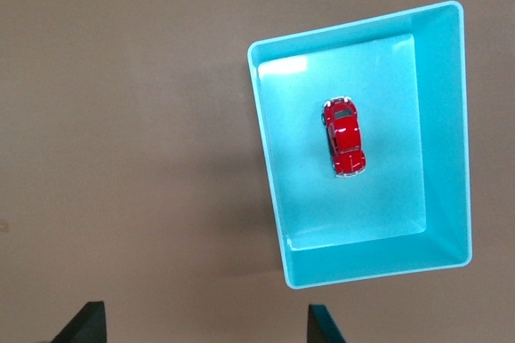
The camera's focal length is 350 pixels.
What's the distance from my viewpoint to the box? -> 0.443 m
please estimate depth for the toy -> 0.473 m
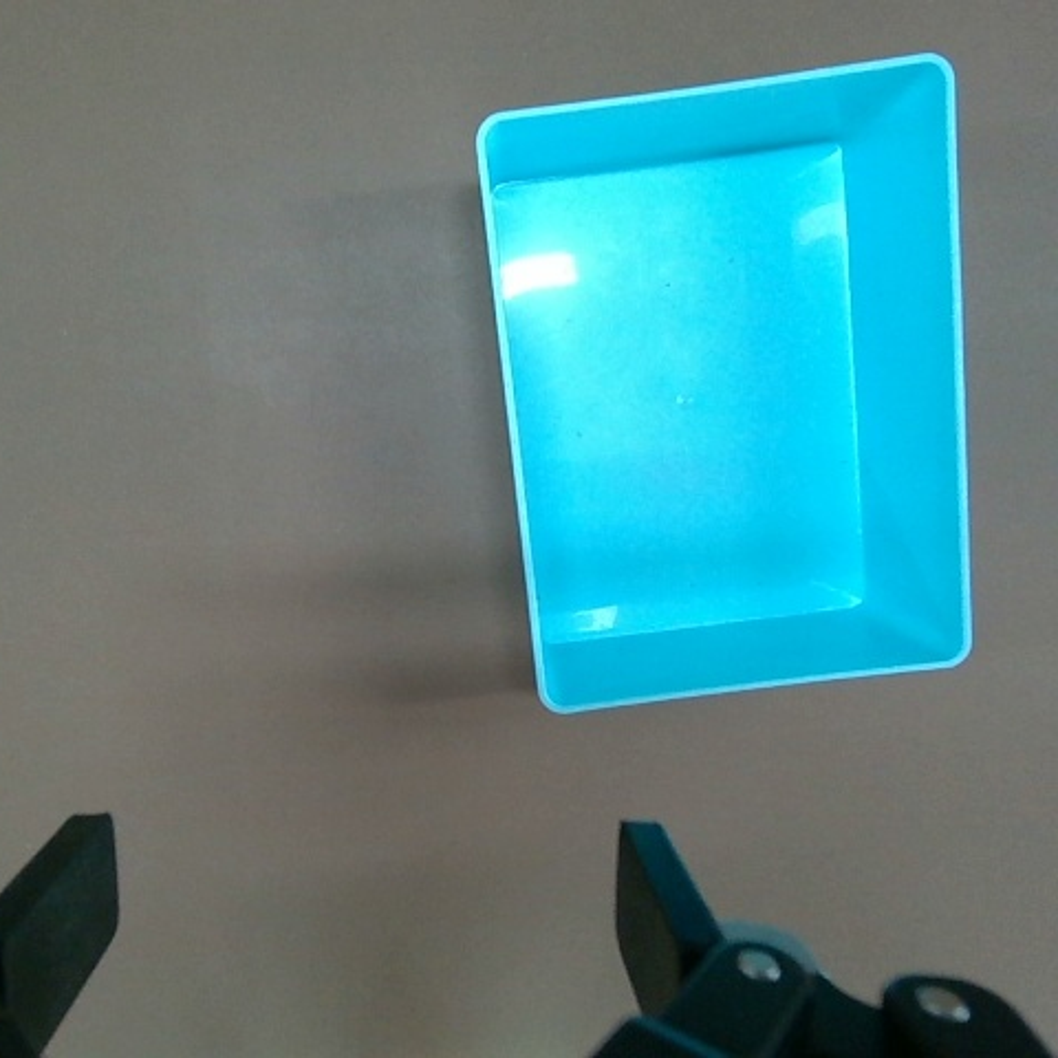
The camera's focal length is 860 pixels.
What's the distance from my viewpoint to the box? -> 0.480 m
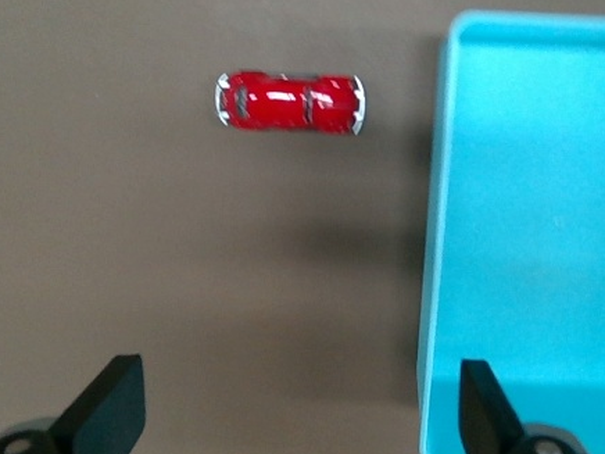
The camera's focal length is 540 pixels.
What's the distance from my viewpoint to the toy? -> 0.397 m
